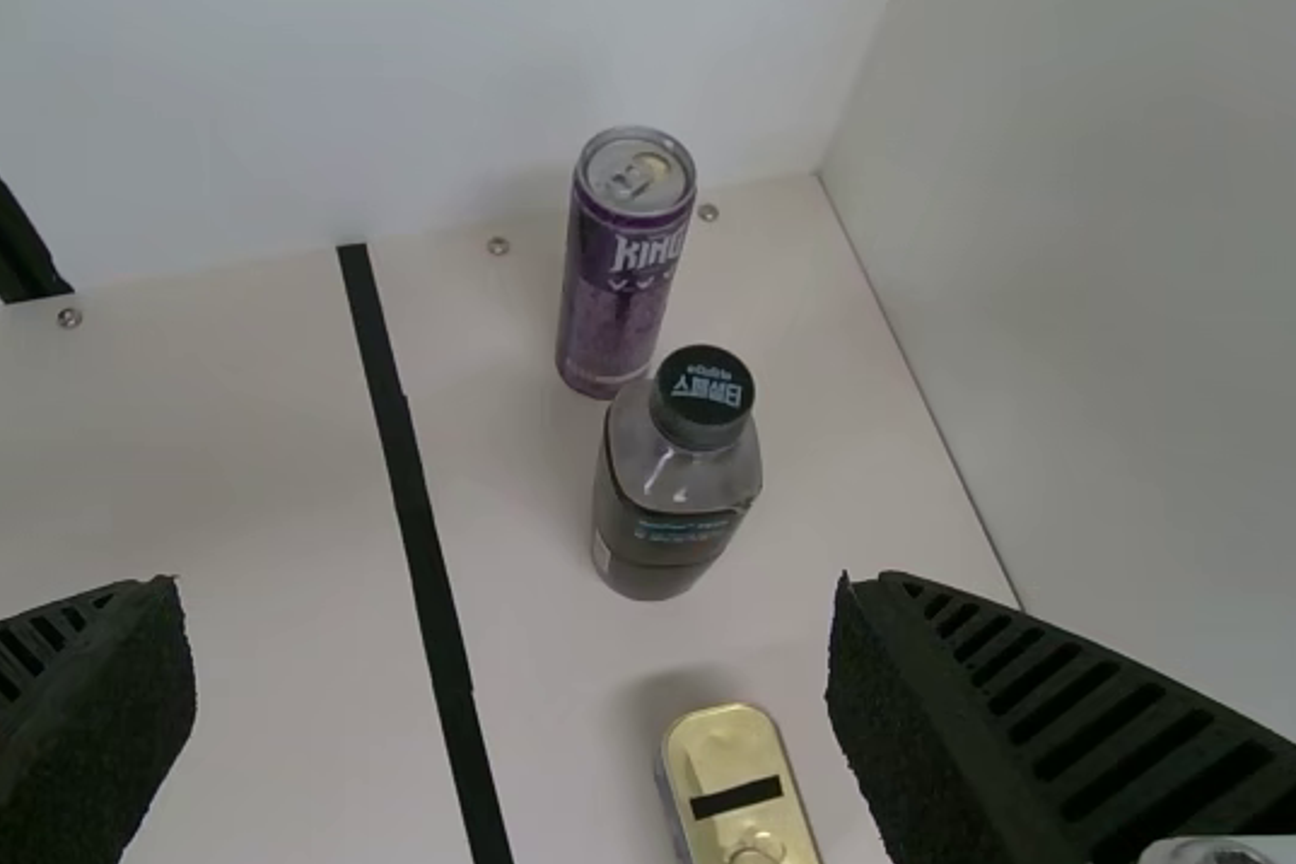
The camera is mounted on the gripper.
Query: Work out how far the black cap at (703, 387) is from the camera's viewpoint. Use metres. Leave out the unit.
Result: 0.367
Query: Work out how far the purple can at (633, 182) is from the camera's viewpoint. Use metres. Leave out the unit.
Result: 0.424
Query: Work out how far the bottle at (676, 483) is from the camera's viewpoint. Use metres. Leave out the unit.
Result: 0.391
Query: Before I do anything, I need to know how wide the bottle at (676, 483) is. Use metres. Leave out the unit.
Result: 0.070
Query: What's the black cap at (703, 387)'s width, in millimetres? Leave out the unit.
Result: 37
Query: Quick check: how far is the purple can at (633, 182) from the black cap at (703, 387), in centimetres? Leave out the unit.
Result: 11.9
